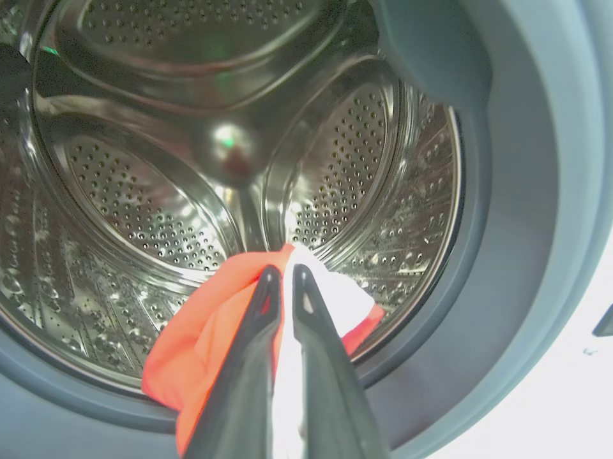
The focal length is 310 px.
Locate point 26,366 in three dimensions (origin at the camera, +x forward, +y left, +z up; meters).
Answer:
(0.200, 0.201, -0.099)

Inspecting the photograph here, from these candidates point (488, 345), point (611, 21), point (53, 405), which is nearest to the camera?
point (611, 21)

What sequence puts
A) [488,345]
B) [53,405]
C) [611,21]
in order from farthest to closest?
[53,405], [488,345], [611,21]

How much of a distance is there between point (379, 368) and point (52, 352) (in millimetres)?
252

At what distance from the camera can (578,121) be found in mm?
105

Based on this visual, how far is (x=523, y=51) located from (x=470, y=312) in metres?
0.114

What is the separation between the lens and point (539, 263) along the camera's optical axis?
0.427 ft

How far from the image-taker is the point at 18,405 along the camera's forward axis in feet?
0.582

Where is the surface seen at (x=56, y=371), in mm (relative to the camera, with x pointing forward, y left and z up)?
(215, 191, -109)

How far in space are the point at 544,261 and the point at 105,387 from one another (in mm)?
301

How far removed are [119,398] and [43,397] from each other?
5.3 centimetres

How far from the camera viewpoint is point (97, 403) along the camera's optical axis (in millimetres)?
215

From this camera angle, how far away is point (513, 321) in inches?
5.71

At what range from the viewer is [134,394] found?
23.5 cm

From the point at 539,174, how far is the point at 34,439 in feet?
0.979

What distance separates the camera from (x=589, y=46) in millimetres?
93

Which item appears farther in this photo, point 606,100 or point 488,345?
point 488,345

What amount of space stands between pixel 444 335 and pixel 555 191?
8.9 centimetres

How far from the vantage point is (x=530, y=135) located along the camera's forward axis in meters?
0.106

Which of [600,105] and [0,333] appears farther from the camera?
[0,333]

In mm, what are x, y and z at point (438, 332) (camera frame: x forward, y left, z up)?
(171, -73, -57)

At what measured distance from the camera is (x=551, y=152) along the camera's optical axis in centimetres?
10.8

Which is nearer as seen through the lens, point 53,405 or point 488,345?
point 488,345
